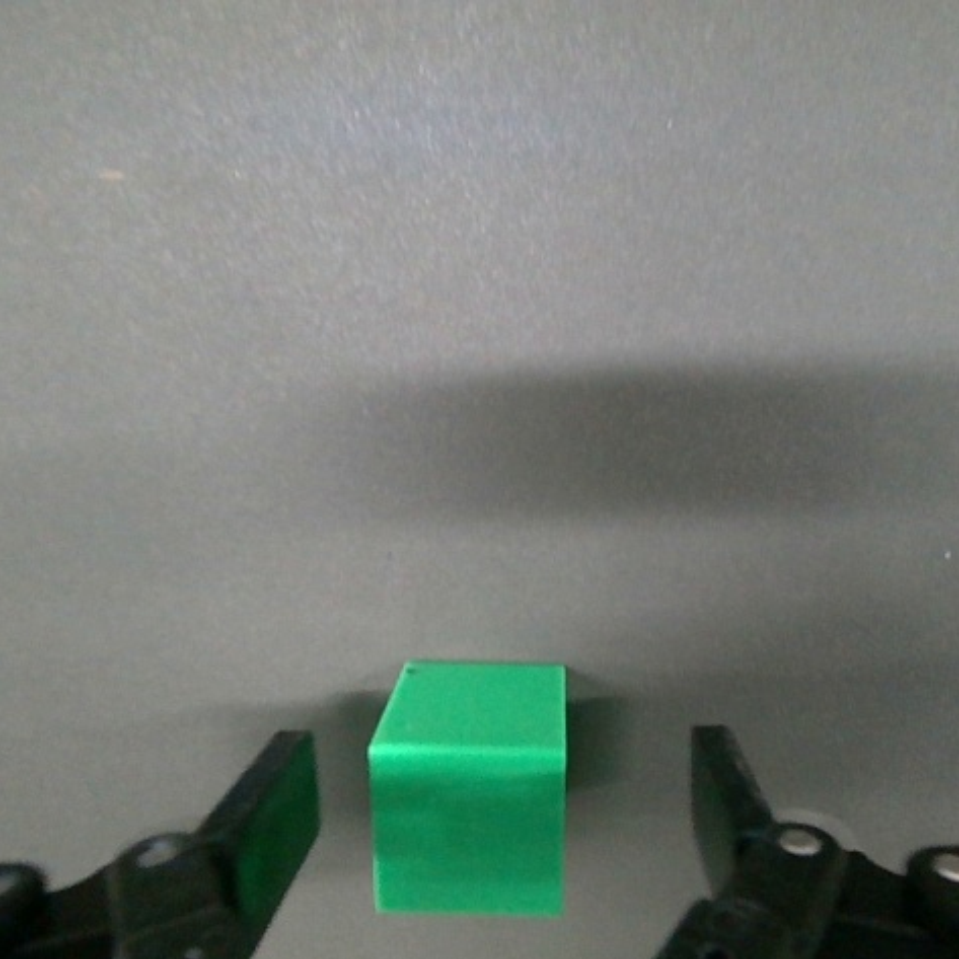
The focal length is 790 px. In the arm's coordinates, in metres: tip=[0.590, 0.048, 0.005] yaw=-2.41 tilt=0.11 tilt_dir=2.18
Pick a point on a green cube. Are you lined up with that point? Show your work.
Green cube: at (469, 789)
Where the gripper would land: (506, 792)
Offset right in the image ≈ -0.004 m
Offset up in the image ≈ 0.015 m
Image right, in the arm's axes = (cos(yaw), sin(yaw)) = (cos(-2.41), sin(-2.41)) = (-0.744, -0.668)
Image up, in the arm's axes = (-sin(yaw), cos(yaw)) = (0.668, -0.744)
Move = offset right · image right + offset up · image up = -0.004 · (-0.744, -0.668) + 0.015 · (0.668, -0.744) = (0.013, -0.008) m
Goal = tip + move = (0.590, 0.048) + (0.013, -0.008) = (0.603, 0.040) m
Distance to move = √(0.013² + (-0.008)²) = 0.015 m
Lined up (within 0.02 m)? 0.015 < 0.02, so yes
